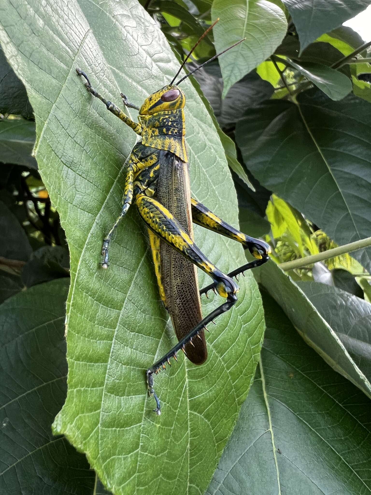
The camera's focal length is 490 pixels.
Can you measure pixel 320,25 to pixel 197,324 (centimetres)? A rough figure will do.
They're about 9 cm apart.

Of the grasshopper seen at 174,218 and pixel 320,25, which sits deeper in the scene?
Pixel 320,25, it's more distant.

If I'm looking through this camera, how far away is pixel 197,324 (centimetres)? A rough figure will do.
11 cm.

depth of pixel 354,307
[centimetres] A rough figure will do.
Estimated at 16 cm.

I'm wondering how far pixel 10,149 is from the grasshopper seen at 174,218. [centimetres] A rough figure will do.
That's roughly 7 cm.

depth of pixel 10,149
[centimetres] A rough figure will do.
15 cm or so.

